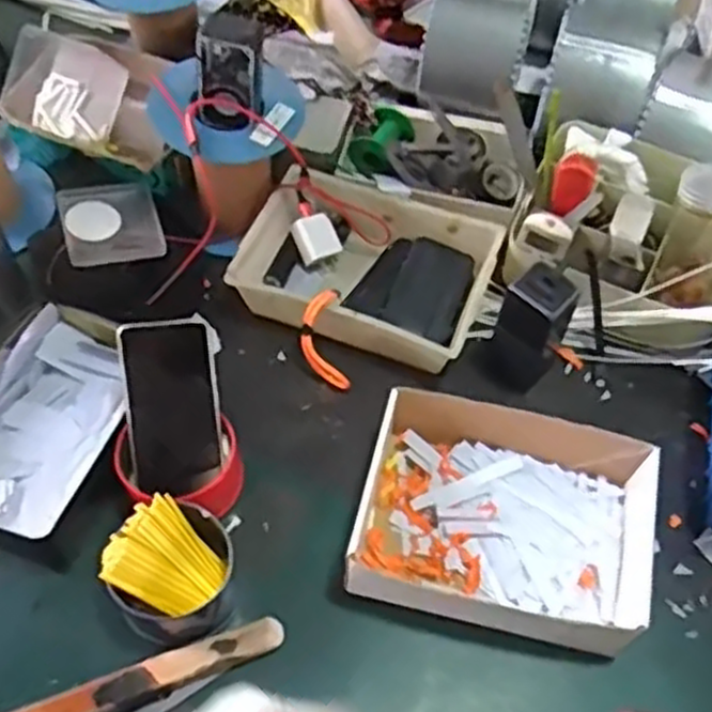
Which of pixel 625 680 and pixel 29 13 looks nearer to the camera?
pixel 625 680

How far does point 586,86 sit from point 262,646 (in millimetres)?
675

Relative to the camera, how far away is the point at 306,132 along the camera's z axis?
3.192ft

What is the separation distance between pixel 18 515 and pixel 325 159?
1.613 feet

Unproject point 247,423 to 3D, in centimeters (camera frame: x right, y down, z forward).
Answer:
(-10.8, 6.8, 82.1)

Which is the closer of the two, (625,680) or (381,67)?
(625,680)

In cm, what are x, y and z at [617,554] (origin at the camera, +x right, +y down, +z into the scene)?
(23.5, 17.8, 72.0)

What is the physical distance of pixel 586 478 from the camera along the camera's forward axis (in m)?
0.759

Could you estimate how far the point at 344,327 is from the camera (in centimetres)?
81.8

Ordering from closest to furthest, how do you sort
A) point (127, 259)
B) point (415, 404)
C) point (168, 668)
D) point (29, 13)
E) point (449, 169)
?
point (168, 668) → point (415, 404) → point (127, 259) → point (449, 169) → point (29, 13)

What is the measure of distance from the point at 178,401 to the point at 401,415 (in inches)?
22.55

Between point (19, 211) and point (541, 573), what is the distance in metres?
0.675

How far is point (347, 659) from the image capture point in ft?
2.240

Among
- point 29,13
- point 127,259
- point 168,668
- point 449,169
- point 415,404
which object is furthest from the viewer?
point 29,13

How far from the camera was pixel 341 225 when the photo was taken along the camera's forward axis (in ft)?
3.049

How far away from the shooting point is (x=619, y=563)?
71.6 centimetres

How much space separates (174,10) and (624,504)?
0.725 metres

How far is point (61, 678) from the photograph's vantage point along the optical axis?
0.690 meters

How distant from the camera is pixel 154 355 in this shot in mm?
1206

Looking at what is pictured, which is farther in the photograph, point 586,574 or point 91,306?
point 91,306

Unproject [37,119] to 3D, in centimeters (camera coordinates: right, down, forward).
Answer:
(-34.8, -25.8, 93.1)

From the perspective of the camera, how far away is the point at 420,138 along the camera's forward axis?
0.967 m

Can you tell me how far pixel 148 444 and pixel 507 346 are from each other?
66.7 cm
